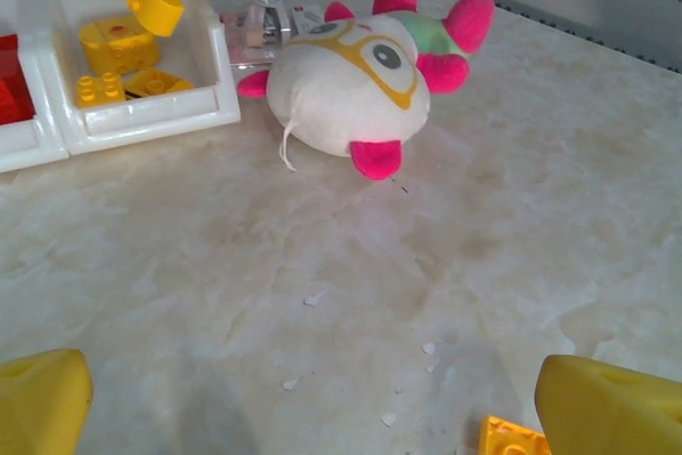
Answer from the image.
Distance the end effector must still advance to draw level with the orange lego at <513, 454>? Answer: Still 72 mm.
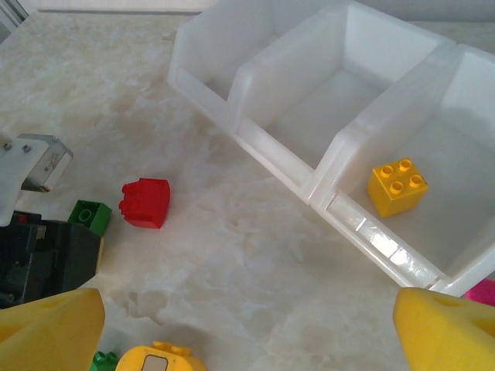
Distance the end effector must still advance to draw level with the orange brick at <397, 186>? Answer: Still 150 mm.
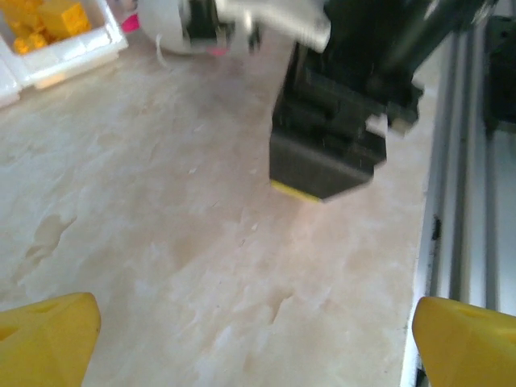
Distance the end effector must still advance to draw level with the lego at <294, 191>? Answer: Still 101 mm.
